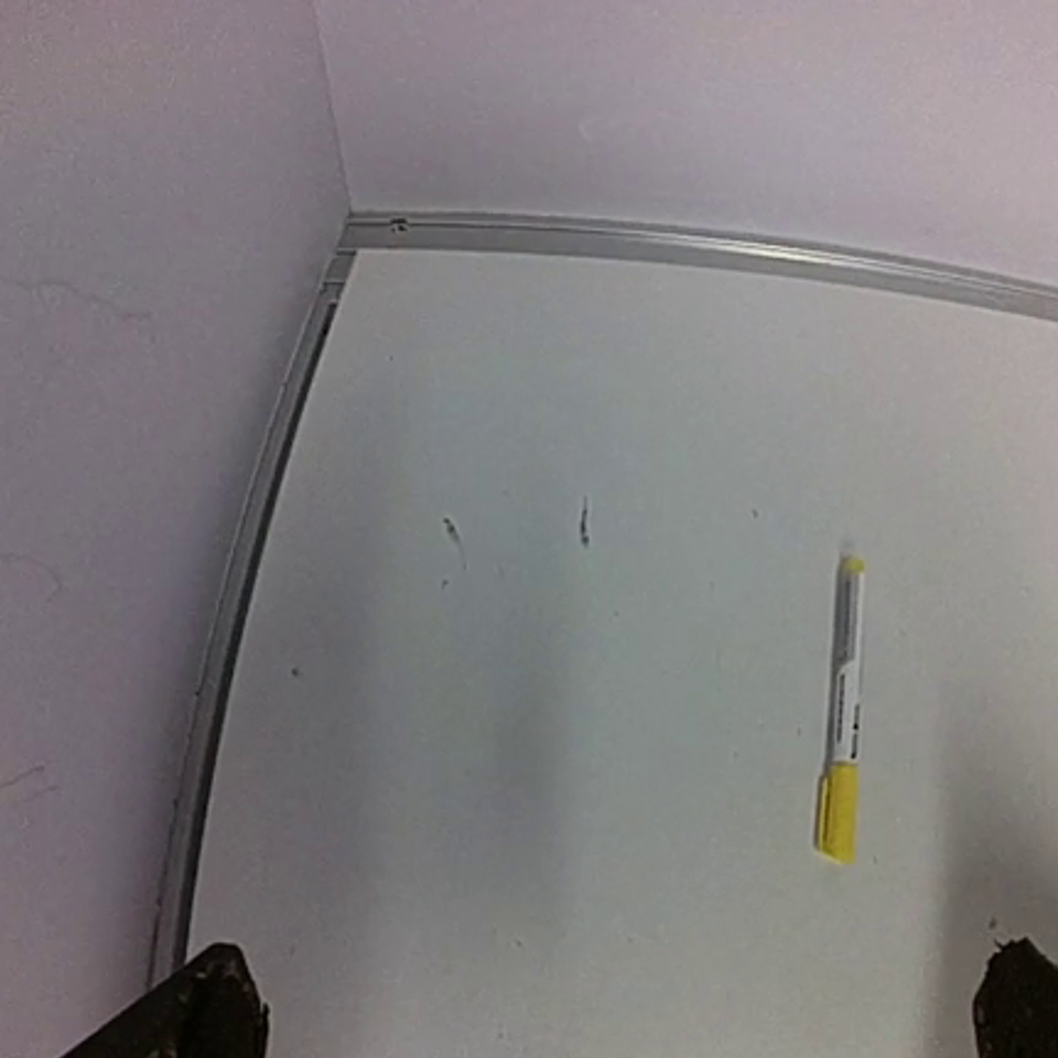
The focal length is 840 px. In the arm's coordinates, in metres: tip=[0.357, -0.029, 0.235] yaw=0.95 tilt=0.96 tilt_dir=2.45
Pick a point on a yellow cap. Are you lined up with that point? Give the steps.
Yellow cap: pixel (840, 784)
Spot straight below the gripper: (569, 1000)
Error right in the image: about 0.113 m
Error up in the image: about 0.088 m
Image right, in the arm's axes = (cos(yaw), sin(yaw)) = (cos(0.95), sin(0.95)) = (0.582, 0.813)
Image up, in the arm's axes = (-sin(yaw), cos(yaw)) = (-0.813, 0.582)
Move = error right * image right + error up * image up = 0.113 * (0.582, 0.813) + 0.088 * (-0.813, 0.582) = (-0.006, 0.143) m
Target = tip + move = (0.357, -0.029) + (-0.006, 0.143) = (0.351, 0.114) m
Length of the move = sqrt((-0.006)^2 + 0.143^2) = 0.143 m
Lined up (within 0.02 m)? 0.143 >= 0.02, so no
